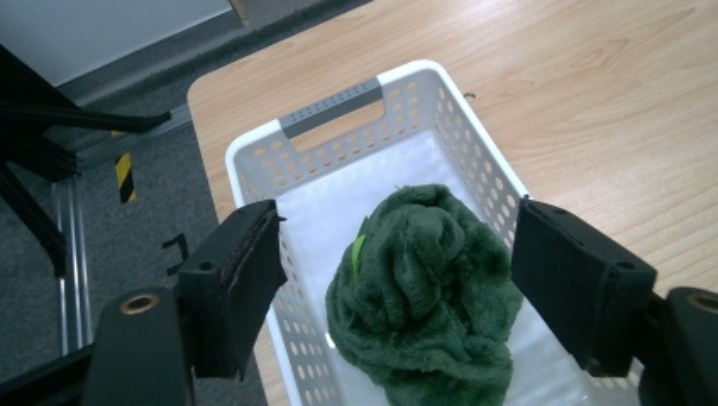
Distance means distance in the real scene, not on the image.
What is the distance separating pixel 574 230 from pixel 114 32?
1.463 m

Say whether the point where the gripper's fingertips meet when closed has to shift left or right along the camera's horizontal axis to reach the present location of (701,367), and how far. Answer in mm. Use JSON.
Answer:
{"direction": "right", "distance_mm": 37}

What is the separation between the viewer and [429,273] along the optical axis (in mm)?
188

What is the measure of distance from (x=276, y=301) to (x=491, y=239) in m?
0.137

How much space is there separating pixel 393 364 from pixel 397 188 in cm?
15.4

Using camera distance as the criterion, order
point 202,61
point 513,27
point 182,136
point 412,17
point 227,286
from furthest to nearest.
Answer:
point 202,61 > point 182,136 > point 412,17 > point 513,27 > point 227,286

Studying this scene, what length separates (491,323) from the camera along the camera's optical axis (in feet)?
0.700

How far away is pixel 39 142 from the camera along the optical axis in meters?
1.057

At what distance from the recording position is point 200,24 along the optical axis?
48.73 inches

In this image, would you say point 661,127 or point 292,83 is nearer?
point 661,127

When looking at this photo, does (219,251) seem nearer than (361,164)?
Yes

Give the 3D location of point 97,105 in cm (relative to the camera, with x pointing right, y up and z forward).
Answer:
(-89.9, 33.5, 125.0)

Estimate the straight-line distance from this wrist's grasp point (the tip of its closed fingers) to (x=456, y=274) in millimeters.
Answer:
133

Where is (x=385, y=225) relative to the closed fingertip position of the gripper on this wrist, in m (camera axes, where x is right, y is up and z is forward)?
(0.005, -0.005, 0.090)

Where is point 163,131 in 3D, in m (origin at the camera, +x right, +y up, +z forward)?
(-0.621, 0.229, 1.159)

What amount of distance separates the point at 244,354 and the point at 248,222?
30 mm

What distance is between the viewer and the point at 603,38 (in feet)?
1.132

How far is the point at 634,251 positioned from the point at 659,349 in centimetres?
25.3

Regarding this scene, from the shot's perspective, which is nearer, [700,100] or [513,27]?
[700,100]

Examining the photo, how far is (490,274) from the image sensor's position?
8.67 inches

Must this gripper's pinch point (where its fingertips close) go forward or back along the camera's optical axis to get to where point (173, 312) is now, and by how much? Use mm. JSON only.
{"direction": "back", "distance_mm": 51}

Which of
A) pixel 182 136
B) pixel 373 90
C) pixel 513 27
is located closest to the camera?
pixel 373 90

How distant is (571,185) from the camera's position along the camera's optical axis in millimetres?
294

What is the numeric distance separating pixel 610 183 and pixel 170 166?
1.120 metres

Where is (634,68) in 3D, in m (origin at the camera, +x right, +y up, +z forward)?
(0.246, 0.121, 0.327)

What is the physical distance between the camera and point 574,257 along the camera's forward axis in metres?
0.076

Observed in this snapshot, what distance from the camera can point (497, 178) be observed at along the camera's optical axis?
0.789ft
